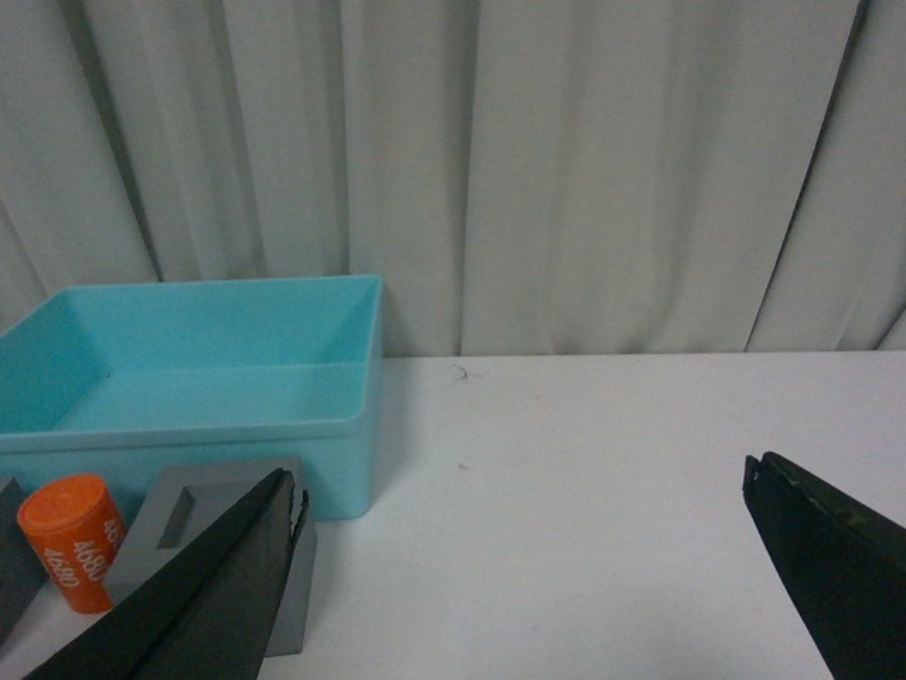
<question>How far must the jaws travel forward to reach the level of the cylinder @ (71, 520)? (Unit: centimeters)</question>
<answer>15.7 cm forward.</answer>
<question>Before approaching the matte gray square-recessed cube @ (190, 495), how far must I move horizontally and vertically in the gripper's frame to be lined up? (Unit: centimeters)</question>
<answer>You'd move 17.5 cm to the left and 18.9 cm down.</answer>
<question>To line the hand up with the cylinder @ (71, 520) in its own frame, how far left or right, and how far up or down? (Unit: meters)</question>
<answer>The in-plane displacement from the gripper axis to the cylinder @ (71, 520) amounts to 0.234 m to the left and 0.184 m down.</answer>
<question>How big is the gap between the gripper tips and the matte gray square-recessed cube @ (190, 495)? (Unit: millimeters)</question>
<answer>316 mm.</answer>
